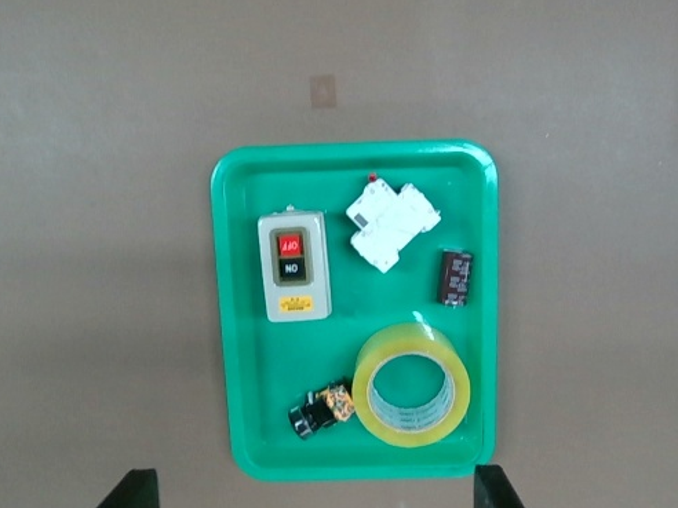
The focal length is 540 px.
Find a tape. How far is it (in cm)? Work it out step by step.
Location: (401, 427)
Opposite edges: (411, 324), (411, 446)
Apparent size = 446 − 324 = 122 px
Actual size ≈ 11.7 cm
Depth = focal length × actual size ÷ apparent size = 540 × 11.7 ÷ 122 = 51.8 cm
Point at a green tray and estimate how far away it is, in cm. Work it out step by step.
Location: (273, 360)
Opposite edges: (353, 144), (361, 478)
Apparent size = √((361 − 353)² + (478 − 144)²) = 334 px
Actual size ≈ 33.1 cm
Depth = focal length × actual size ÷ apparent size = 540 × 33.1 ÷ 334 = 53.5 cm
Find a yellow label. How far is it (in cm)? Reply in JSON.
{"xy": [301, 303], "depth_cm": 48.6}
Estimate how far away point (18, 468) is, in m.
0.582
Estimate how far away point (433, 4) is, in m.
0.488
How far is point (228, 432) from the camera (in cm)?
56.8
